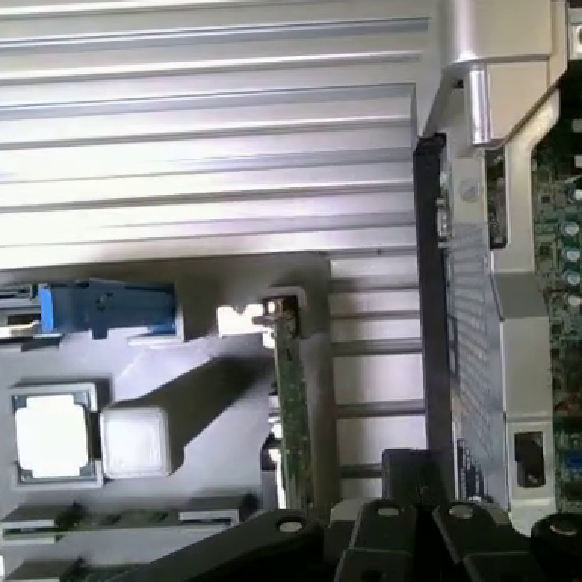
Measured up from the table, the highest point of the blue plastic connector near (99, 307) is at 169 mm.
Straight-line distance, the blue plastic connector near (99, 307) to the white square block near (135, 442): 57 mm.
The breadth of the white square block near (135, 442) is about 27 mm.
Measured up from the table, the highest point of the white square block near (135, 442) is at 147 mm.
